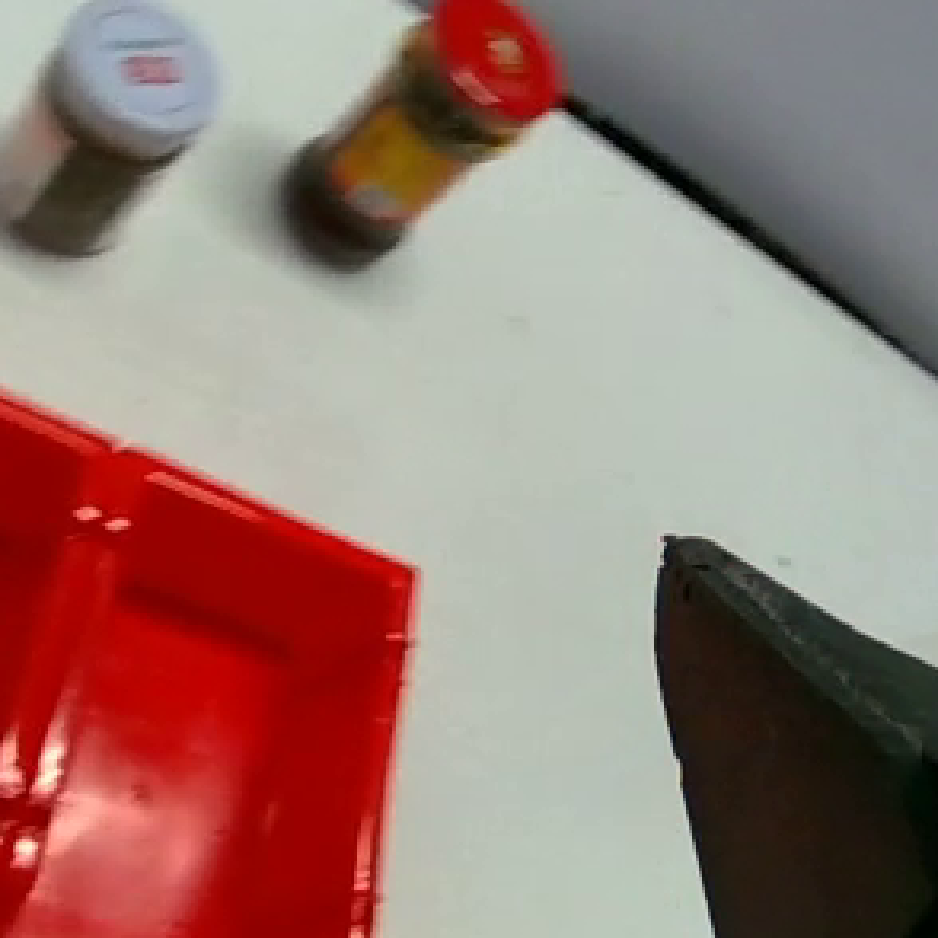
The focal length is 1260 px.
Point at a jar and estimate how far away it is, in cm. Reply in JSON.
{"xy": [126, 97], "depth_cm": 45.2}
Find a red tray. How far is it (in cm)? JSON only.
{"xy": [138, 872], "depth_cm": 43.7}
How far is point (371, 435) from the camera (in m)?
0.576
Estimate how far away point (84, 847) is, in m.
0.431
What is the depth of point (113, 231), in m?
0.518
